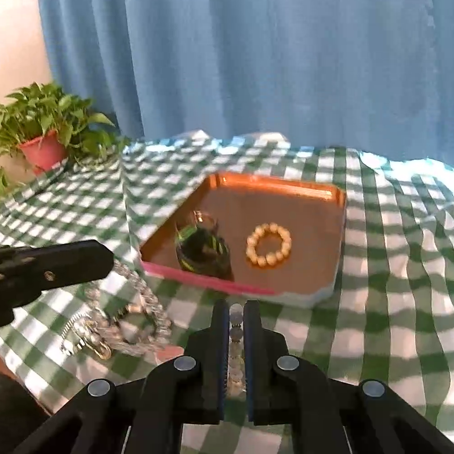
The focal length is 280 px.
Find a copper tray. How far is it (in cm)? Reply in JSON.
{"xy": [243, 201], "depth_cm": 46.4}
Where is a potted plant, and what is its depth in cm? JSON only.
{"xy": [45, 124], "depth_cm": 51.2}
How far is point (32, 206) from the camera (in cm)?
56.2
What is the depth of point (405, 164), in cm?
51.7
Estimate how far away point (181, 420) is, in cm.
6.3
